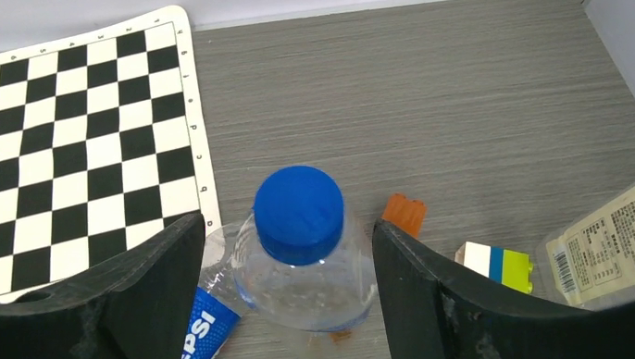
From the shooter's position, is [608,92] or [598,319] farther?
[608,92]

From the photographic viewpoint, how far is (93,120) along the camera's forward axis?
0.43m

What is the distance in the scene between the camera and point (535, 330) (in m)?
0.05

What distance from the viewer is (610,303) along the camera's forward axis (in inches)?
10.31

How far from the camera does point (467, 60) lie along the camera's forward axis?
0.45 meters

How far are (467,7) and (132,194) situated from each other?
43.5cm

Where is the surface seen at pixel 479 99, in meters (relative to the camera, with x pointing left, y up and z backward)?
(-0.167, 0.083, -0.426)

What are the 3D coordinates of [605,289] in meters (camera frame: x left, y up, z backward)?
(-0.179, -0.069, -0.258)

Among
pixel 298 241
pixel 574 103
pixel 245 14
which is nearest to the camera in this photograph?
pixel 298 241

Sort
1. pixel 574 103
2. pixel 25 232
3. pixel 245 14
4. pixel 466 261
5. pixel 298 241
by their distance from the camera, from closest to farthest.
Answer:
pixel 298 241, pixel 466 261, pixel 25 232, pixel 574 103, pixel 245 14

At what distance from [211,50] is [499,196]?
35.1 centimetres

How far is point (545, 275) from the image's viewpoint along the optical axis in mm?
332

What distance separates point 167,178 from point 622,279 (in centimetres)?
36.8

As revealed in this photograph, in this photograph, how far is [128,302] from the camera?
0.273 ft

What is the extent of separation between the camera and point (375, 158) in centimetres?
39.7

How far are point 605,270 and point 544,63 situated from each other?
0.886 feet

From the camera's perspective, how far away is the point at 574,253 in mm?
292

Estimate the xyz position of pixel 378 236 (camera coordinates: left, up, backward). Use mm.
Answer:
(-21, -20, -139)

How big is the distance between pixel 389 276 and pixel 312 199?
3.4cm

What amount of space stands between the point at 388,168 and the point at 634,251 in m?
0.20

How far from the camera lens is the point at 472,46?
459 millimetres

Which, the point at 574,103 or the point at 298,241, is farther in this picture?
the point at 574,103

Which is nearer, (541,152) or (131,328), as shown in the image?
(131,328)
